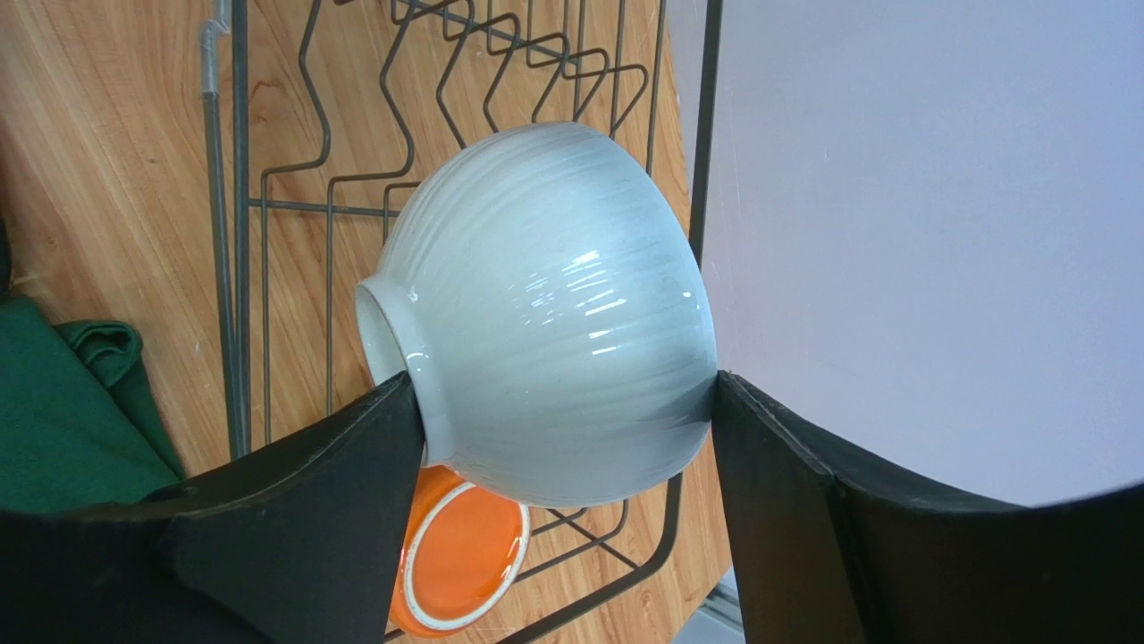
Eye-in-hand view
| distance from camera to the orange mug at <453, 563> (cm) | 25.2 |
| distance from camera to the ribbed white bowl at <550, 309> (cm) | 12.6 |
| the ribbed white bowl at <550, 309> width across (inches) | 2.8 |
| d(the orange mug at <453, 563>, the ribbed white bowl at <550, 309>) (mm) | 173 |
